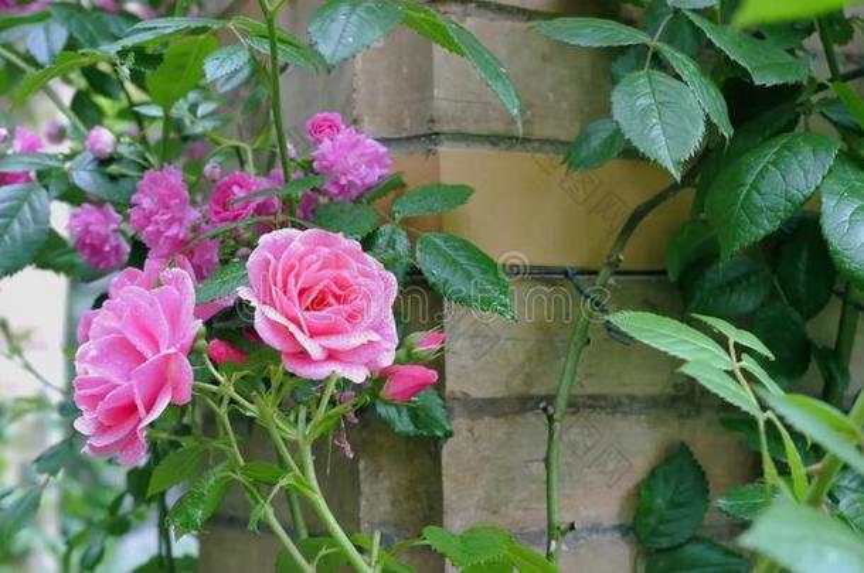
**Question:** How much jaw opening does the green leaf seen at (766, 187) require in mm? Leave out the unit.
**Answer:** 39

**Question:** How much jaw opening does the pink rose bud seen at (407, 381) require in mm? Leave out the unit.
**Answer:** 18

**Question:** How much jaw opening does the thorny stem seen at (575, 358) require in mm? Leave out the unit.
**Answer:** 8

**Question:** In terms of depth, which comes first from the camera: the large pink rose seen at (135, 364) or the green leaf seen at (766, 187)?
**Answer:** large pink rose

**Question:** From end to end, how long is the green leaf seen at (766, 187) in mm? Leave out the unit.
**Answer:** 76

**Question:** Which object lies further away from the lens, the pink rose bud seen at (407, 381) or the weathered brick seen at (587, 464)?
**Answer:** weathered brick

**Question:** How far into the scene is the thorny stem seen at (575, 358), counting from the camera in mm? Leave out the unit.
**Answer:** 825

